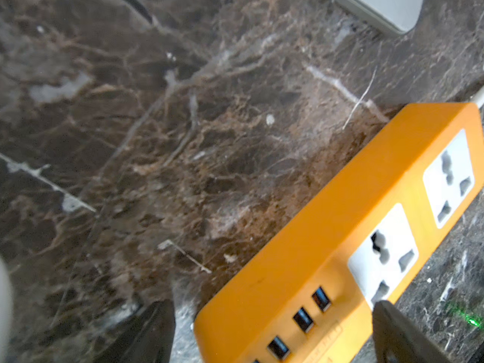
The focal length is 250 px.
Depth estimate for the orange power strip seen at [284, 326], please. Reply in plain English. Along the camera's viewing axis, the orange power strip seen at [284, 326] is 87 mm out.
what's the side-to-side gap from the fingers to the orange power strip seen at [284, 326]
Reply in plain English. For the fingers to line up with the orange power strip seen at [284, 326], the hand should shift 5 mm to the right.
